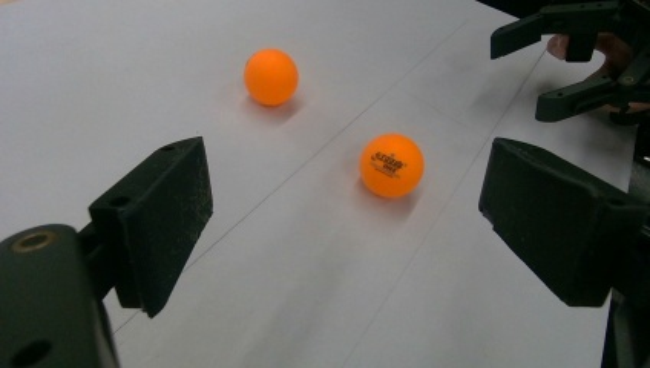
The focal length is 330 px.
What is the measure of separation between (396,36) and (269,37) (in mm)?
137

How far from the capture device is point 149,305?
70 millimetres

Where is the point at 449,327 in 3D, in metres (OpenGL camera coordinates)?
(0.067, -0.076, -0.175)

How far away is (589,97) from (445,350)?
19.1cm

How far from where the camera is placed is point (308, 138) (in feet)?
0.80

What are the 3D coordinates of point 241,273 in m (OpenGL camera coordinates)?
(-0.043, -0.048, -0.175)

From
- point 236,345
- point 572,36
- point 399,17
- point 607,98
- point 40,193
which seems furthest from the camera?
point 399,17

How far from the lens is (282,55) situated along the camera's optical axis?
0.777ft

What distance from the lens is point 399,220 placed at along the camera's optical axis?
212mm

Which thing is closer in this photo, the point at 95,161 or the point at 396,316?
the point at 396,316

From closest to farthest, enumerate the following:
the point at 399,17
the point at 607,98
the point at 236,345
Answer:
the point at 236,345, the point at 607,98, the point at 399,17

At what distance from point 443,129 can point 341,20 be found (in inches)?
6.91

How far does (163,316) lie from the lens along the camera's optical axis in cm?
15.7

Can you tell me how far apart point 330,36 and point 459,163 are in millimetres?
185

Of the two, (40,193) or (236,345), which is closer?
(236,345)

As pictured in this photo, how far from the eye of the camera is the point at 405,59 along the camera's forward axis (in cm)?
33.0

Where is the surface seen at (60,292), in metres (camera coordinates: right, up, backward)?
(-0.041, -0.017, -0.051)

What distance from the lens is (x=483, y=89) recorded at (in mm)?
318

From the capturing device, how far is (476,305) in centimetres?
18.4

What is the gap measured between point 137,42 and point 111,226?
28.0 centimetres

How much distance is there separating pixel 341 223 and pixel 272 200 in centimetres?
4.5

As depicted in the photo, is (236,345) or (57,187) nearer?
(236,345)

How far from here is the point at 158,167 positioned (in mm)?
79
